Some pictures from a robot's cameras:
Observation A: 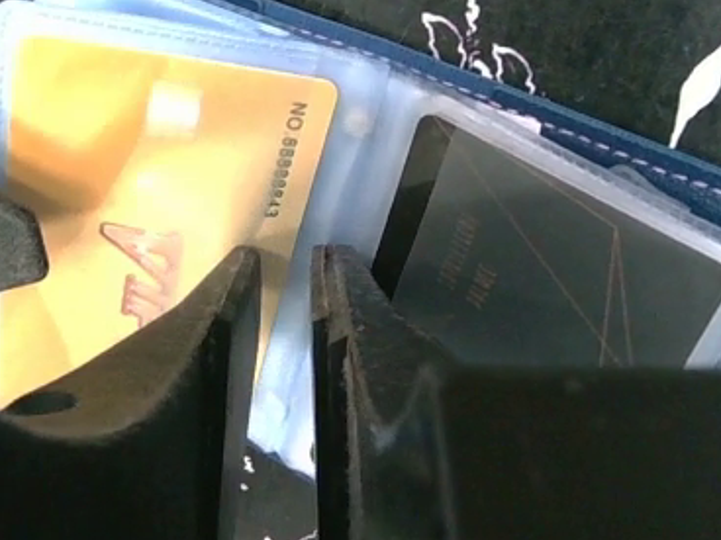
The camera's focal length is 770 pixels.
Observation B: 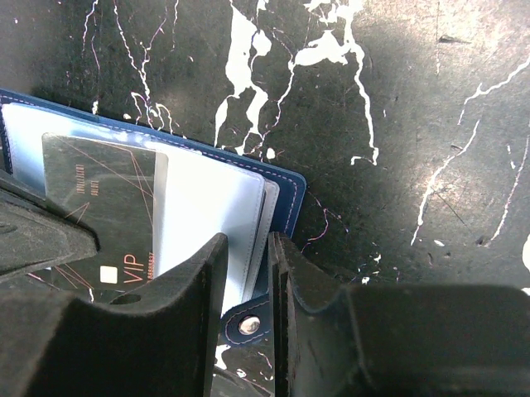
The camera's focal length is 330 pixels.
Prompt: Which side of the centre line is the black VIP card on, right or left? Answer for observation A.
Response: right

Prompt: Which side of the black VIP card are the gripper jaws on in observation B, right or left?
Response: right

